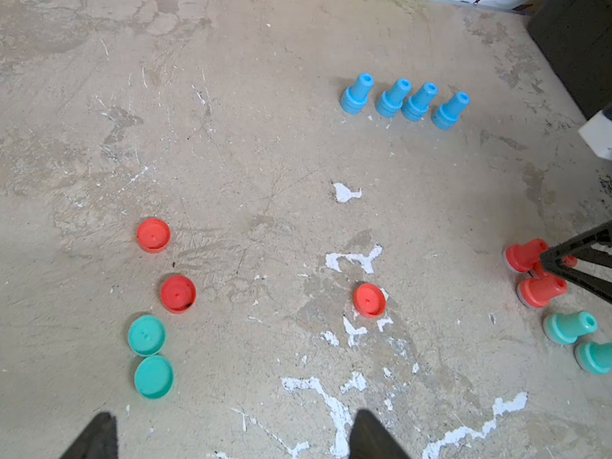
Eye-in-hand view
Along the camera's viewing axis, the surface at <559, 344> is 41 cm out.
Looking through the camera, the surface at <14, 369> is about 22 cm away.
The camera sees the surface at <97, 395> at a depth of 24 cm.
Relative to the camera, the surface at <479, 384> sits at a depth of 35 cm.
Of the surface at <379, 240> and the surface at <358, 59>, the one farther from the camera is the surface at <358, 59>.
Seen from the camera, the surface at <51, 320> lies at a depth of 24 cm.
